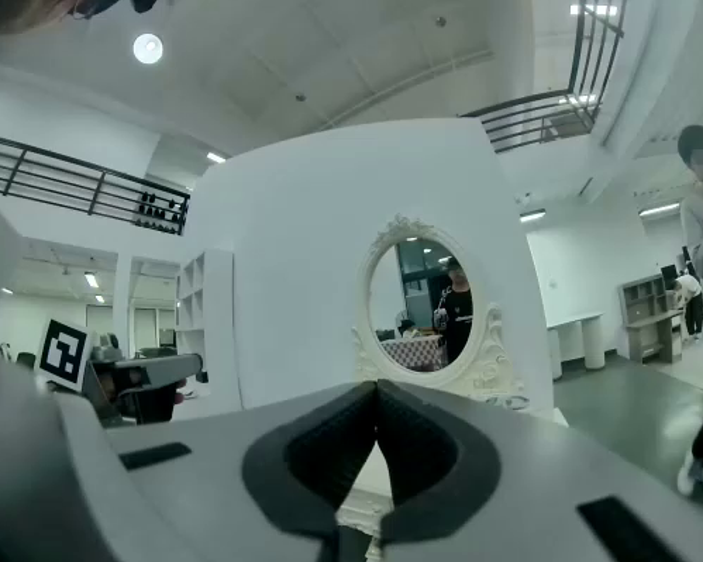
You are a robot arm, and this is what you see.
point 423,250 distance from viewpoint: 0.84 m
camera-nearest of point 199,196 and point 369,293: Point 369,293
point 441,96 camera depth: 3.37 m
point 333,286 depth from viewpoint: 1.06 m
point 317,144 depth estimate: 1.32 m
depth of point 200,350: 1.64 m
